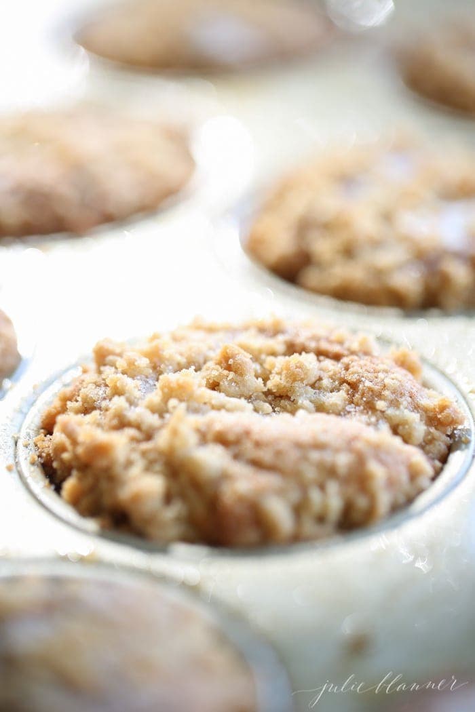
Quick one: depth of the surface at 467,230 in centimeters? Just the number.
28.0

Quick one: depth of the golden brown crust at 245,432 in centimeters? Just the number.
20.5

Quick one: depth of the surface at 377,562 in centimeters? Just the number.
19.9

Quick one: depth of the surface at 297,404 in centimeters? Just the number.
22.0

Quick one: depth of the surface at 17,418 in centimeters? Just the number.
23.0

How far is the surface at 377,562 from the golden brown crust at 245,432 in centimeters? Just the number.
2.8

